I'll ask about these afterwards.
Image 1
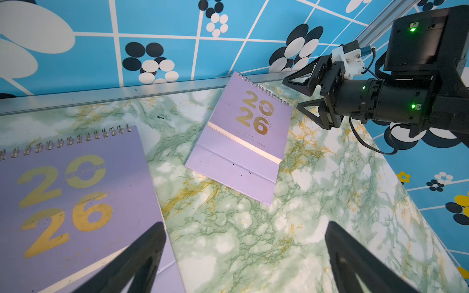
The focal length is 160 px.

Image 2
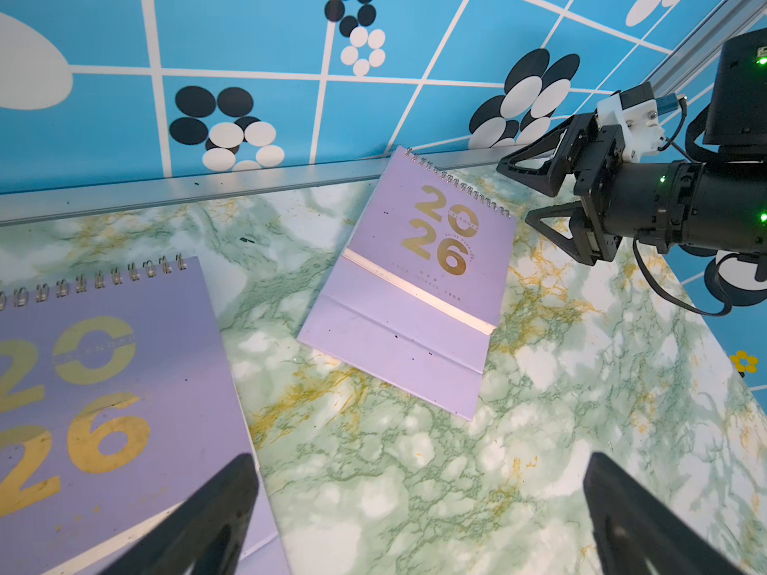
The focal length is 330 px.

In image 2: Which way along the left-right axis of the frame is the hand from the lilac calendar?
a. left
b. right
b
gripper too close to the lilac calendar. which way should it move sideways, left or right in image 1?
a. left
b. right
b
